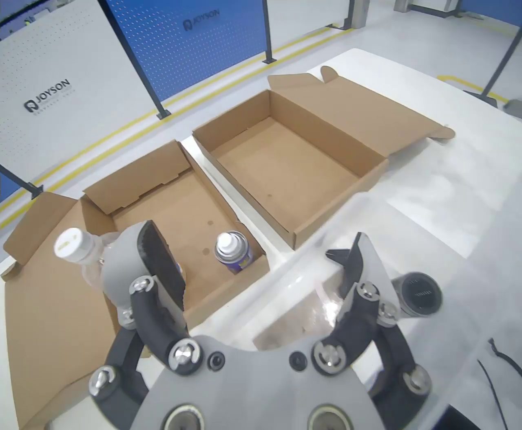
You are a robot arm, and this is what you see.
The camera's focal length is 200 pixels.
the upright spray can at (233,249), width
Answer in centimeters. 4.3 cm.
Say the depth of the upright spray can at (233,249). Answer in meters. 0.229 m.
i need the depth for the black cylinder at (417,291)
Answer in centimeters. 21.5 cm.
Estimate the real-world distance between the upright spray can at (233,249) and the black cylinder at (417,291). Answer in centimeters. 21.8 cm.
